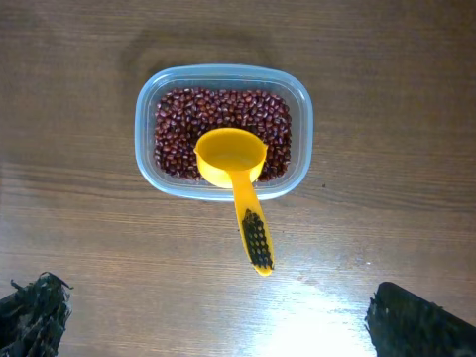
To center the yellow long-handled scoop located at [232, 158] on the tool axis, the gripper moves 0.3 inches right and 1.3 inches down.
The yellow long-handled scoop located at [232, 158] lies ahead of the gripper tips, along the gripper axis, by 7.9 inches.
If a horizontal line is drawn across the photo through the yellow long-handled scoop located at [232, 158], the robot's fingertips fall below it.
